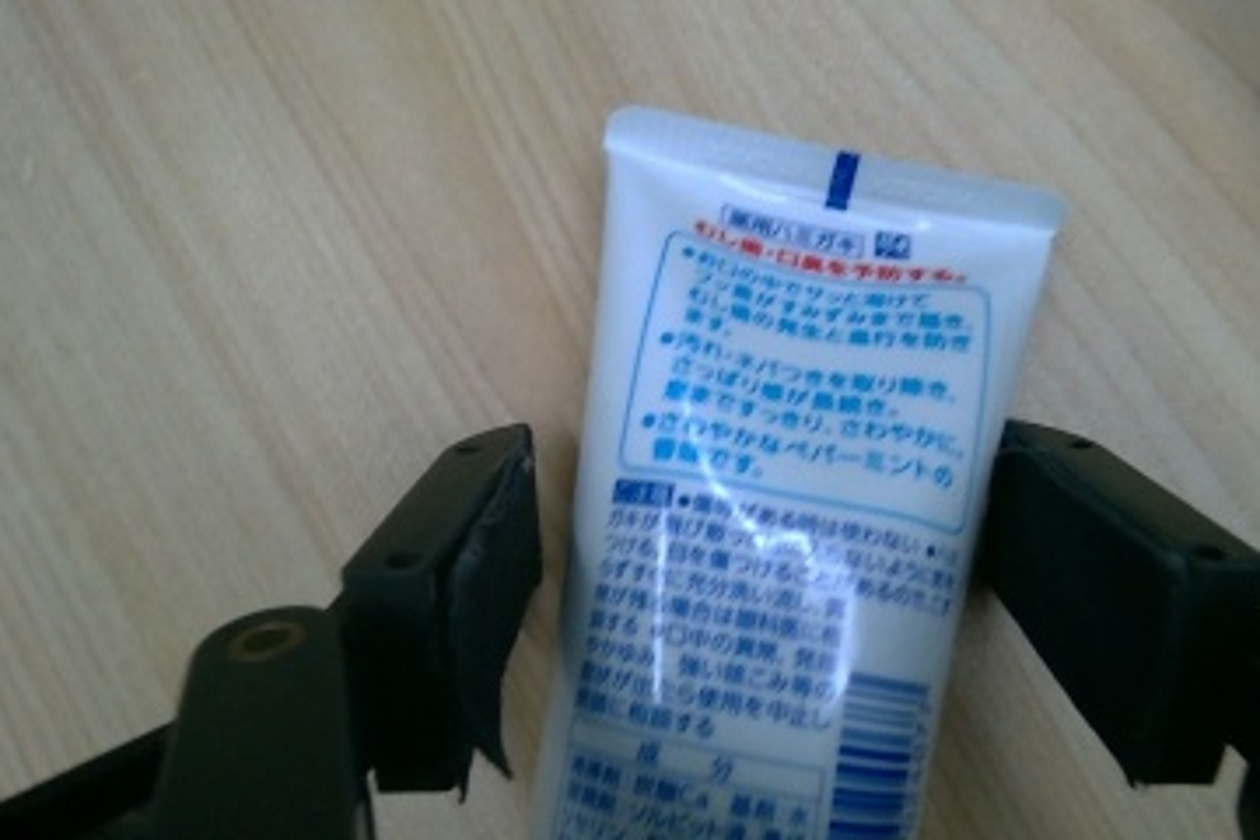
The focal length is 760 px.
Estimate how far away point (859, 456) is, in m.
0.085
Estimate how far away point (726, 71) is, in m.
0.112
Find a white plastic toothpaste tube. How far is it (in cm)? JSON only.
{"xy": [827, 271], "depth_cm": 9.6}
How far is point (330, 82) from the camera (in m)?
0.112
